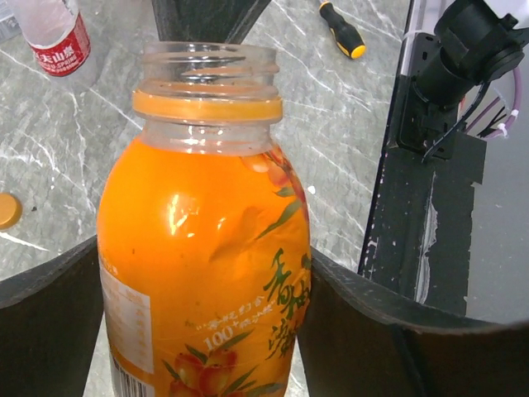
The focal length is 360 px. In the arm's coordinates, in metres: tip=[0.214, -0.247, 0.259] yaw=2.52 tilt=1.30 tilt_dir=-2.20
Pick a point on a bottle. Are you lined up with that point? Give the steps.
Bottle: pixel (203, 223)
Going straight down, the gripper lands at: (199, 242)
Error right in the image: about 0.002 m
Error up in the image: about -0.015 m, after correcting for the viewing angle (in raw pixels, the point is above the landing spot)
Image right, in the arm's axes = (cos(yaw), sin(yaw)) = (cos(2.52), sin(2.52)) = (-0.813, 0.582)
Image up, in the arm's axes = (-sin(yaw), cos(yaw)) = (-0.582, -0.813)
Move = error right * image right + error up * image up = 0.002 * (-0.813, 0.582) + (-0.015) * (-0.582, -0.813) = (0.007, 0.013) m
Target = tip + move = (0.214, -0.247) + (0.007, 0.013) = (0.221, -0.234) m
Length of the move = sqrt(0.007^2 + 0.013^2) = 0.015 m
Lined up (within 0.02 m)? 0.015 < 0.02, so yes
